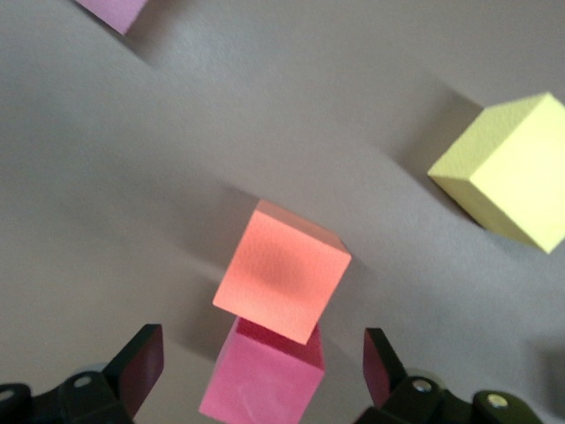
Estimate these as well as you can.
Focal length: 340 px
Estimate the camera's range to pixel (471, 364). (in metres)

About 0.266 m

Need depth of pixel (371, 367) from the camera. (in metres)

About 0.136 m

Would you say pixel (193, 114) lies more than 0.1 m from where the camera is? Return a boolean.

True

depth from camera for pixel (153, 215)
(in metres)

About 0.249 m

I'd like the distance from the camera to pixel (277, 16). (in metres)

About 0.227 m

What is the depth value of pixel (485, 349), in metres?

About 0.264 m

What's the range from the camera to pixel (488, 314), in metres?

About 0.259 m

